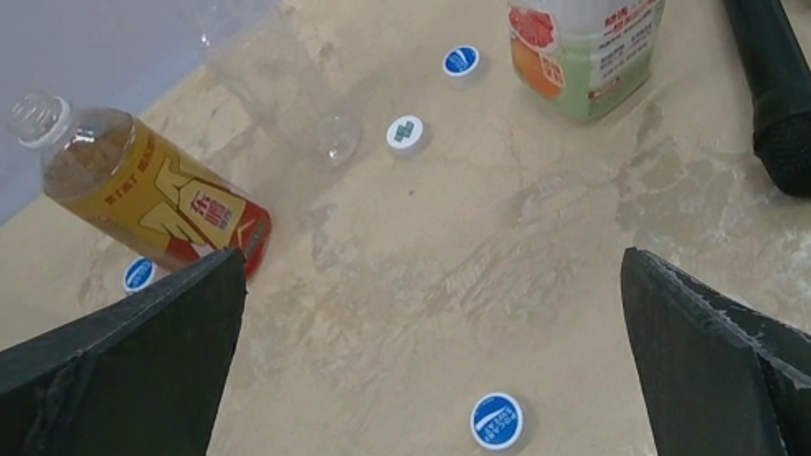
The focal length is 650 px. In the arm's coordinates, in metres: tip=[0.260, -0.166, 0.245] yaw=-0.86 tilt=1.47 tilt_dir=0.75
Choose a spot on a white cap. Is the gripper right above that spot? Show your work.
White cap: at (407, 134)
Spot straight below the gripper: (603, 454)
Gap right in the picture ≈ -0.111 m
Gap up in the picture ≈ 0.219 m
Picture right, in the arm's axes = (cos(yaw), sin(yaw)) = (cos(-0.86), sin(-0.86)) = (0.652, -0.758)
Picture up, in the arm's axes = (-sin(yaw), cos(yaw)) = (0.758, 0.652)
Move = gap right * picture right + gap up * picture up = -0.111 * (0.652, -0.758) + 0.219 * (0.758, 0.652) = (0.094, 0.227) m
Goal = tip + move = (0.260, -0.166) + (0.094, 0.227) = (0.354, 0.061) m
Distance to move = sqrt(0.094^2 + 0.227^2) = 0.246 m
Lined up (within 0.02 m)? 0.246 >= 0.02, so no
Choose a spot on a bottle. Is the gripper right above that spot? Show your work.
Bottle: at (119, 175)
Spot straight below the gripper: (603, 454)
Gap right in the picture ≈ -0.227 m
Gap up in the picture ≈ 0.133 m
Picture right, in the arm's axes = (cos(yaw), sin(yaw)) = (cos(-0.86), sin(-0.86)) = (0.652, -0.758)
Picture up, in the arm's axes = (-sin(yaw), cos(yaw)) = (0.758, 0.652)
Move = gap right * picture right + gap up * picture up = -0.227 * (0.652, -0.758) + 0.133 * (0.758, 0.652) = (-0.047, 0.259) m
Goal = tip + move = (0.260, -0.166) + (-0.047, 0.259) = (0.213, 0.093) m
Distance to move = sqrt((-0.047)^2 + 0.259^2) = 0.263 m
Lined up (within 0.02 m)? 0.263 >= 0.02, so no
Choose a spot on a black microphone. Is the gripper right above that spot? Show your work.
Black microphone: at (803, 142)
Spot straight below the gripper: (603, 454)
Gap right in the picture ≈ 0.129 m
Gap up in the picture ≈ 0.132 m
Picture right, in the arm's axes = (cos(yaw), sin(yaw)) = (cos(-0.86), sin(-0.86)) = (0.652, -0.758)
Picture up, in the arm's axes = (-sin(yaw), cos(yaw)) = (0.758, 0.652)
Move = gap right * picture right + gap up * picture up = 0.129 * (0.652, -0.758) + 0.132 * (0.758, 0.652) = (0.184, -0.012) m
Goal = tip + move = (0.260, -0.166) + (0.184, -0.012) = (0.444, -0.178) m
Distance to move = sqrt(0.184^2 + (-0.012)^2) = 0.184 m
Lined up (within 0.02 m)? 0.184 >= 0.02, so no
